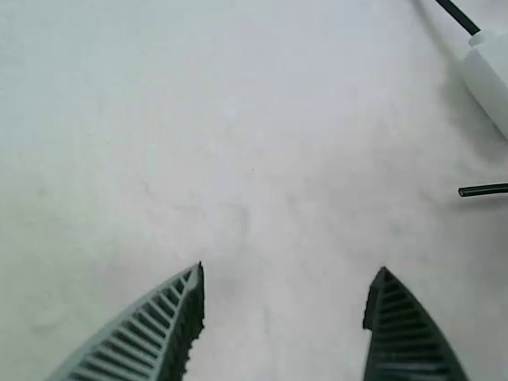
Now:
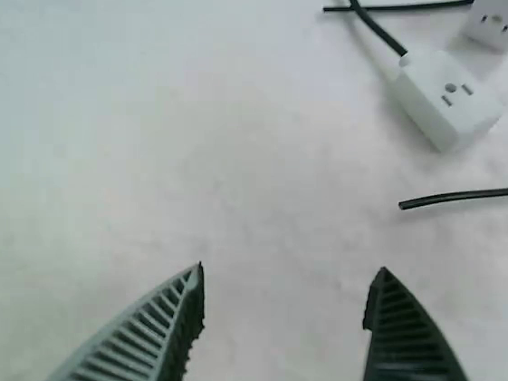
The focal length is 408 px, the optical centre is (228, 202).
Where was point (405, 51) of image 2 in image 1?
[477, 29]
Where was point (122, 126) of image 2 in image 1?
[167, 89]
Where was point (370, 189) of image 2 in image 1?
[427, 173]
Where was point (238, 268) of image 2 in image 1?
[279, 243]
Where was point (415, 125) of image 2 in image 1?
[480, 109]
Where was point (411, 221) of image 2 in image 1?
[471, 209]
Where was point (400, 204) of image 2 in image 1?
[460, 190]
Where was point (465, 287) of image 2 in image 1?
out of view
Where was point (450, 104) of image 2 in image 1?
out of view
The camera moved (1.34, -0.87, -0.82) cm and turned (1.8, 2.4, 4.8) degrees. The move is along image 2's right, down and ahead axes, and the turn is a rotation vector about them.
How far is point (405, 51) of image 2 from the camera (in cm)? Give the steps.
Same point in image 1: (477, 29)
Lens distortion: small
Without the rotation = (477, 29) rotated by (-1.8, -2.4, -4.8) degrees = (437, 29)
Parallax in x = 437 − 405 = 32 px
Pixels from centre = 437 − 228 = 209 px
Depth = (focal length × move right − pixels from centre × move ahead) / parallax = (408 × 1.34 − 209 × (-0.82)) / 32 = (546.72 − (-171.38)) / 32 = 718.1 / 32 = 22.4 cm
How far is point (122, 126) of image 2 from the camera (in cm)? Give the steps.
Same point in image 1: (167, 89)
Lens distortion: small
Without the rotation = (167, 89) rotated by (-1.8, -2.4, -4.8) degrees = (141, 108)
Parallax in x = 141 − 122 = 19 px
Pixels from centre = 141 − 228 = -87 px
Depth = (focal length × move right − pixels from centre × move ahead) / parallax = (408 × 1.34 − (-87) × (-0.82)) / 19 = (546.72 − 71.34) / 19 = 475.38 / 19 = 25.0 cm
